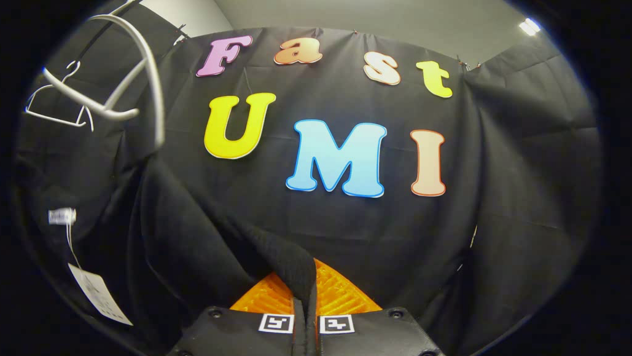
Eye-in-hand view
Could you check which is nearer to the camera, point <403, 207> or point <253, 298>?
a: point <253, 298>
b: point <403, 207>
a
From where this photo was taken, how far away is point <331, 200>?
a: 657 millimetres
b: 399 millimetres
c: 1082 millimetres
a
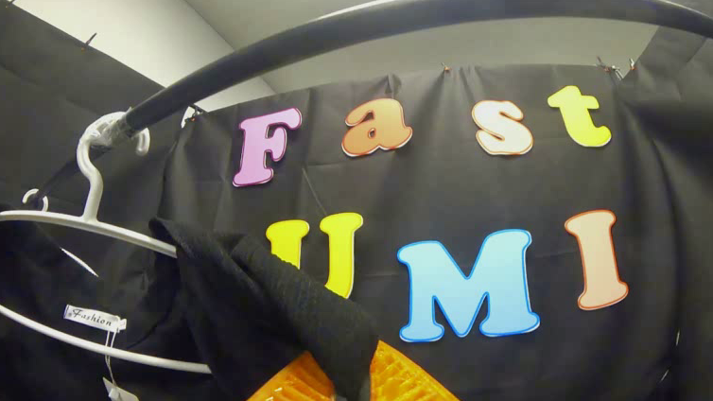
Could you check which is nearer to the camera, point <550, 365> or point <366, 92>?
a: point <550, 365>
b: point <366, 92>
a
From where this photo was taken, how far away is point <323, 118>?
a: 995 millimetres
b: 621 millimetres
a
